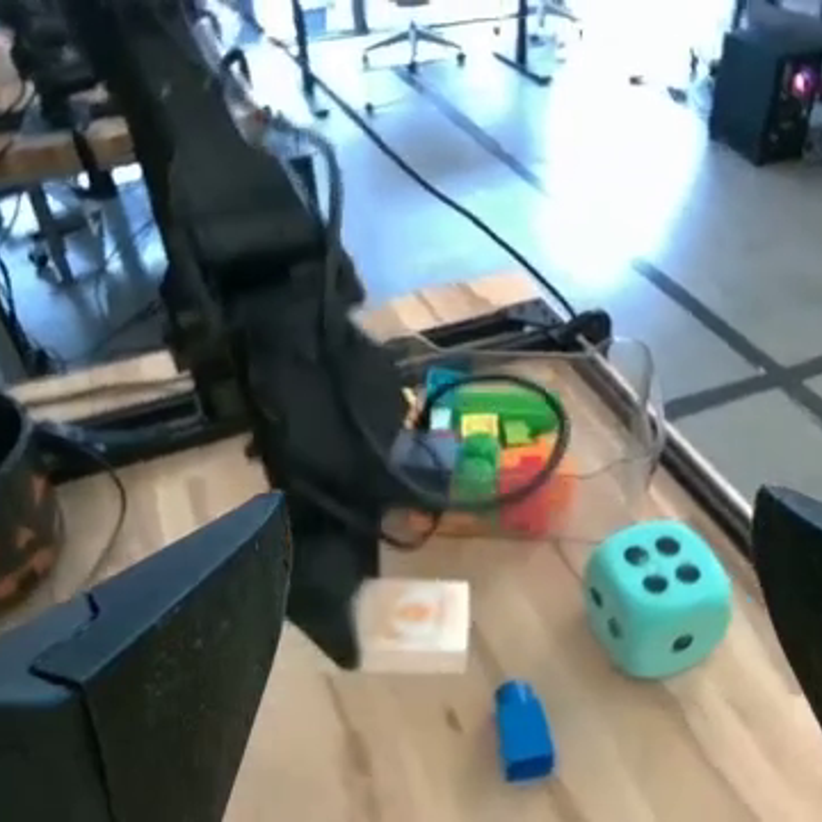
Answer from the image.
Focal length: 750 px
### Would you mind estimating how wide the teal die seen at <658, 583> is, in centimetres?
It measures about 10.3 centimetres.

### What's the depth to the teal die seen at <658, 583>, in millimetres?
Looks like 511 millimetres.

